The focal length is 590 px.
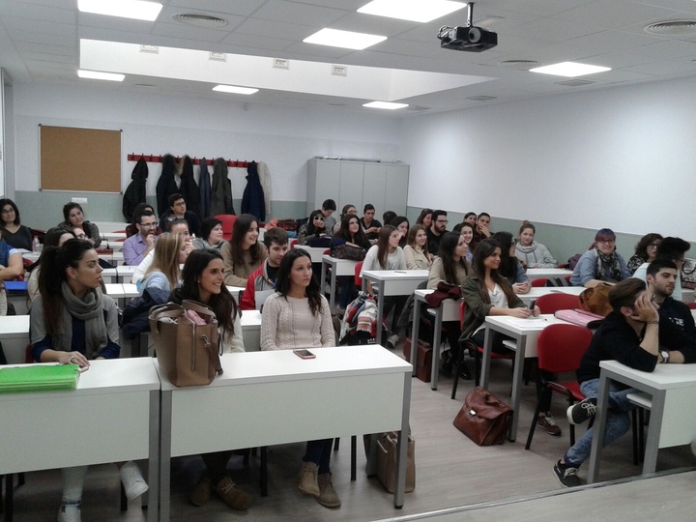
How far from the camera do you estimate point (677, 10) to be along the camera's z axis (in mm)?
4023

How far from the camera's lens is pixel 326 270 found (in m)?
7.78

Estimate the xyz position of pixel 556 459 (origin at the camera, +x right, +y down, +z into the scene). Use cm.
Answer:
(134, 127, 380)

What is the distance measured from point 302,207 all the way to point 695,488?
957cm

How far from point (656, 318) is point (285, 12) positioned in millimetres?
3371

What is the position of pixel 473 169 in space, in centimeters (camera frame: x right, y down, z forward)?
(215, -157, 1019)

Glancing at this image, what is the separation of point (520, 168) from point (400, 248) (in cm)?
359

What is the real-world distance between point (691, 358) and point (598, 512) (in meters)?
1.29

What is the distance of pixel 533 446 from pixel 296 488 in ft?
5.54

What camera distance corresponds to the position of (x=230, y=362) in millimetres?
2875

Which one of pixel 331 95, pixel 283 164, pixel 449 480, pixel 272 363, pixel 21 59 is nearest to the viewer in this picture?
pixel 272 363

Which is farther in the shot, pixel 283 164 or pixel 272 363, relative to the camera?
pixel 283 164

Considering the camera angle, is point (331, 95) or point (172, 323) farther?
point (331, 95)

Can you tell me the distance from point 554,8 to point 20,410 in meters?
4.05

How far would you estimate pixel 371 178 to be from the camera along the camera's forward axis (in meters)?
11.8

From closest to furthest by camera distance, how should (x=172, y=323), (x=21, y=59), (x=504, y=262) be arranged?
(x=172, y=323), (x=504, y=262), (x=21, y=59)

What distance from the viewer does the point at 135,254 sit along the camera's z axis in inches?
227

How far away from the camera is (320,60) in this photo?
649 cm

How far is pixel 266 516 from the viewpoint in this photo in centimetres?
296

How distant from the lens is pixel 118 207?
10.3m

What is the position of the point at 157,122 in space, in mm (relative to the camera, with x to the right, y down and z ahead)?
(-3393, -2466, 10531)

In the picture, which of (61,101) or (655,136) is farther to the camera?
(61,101)

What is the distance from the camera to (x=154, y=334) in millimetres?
2492
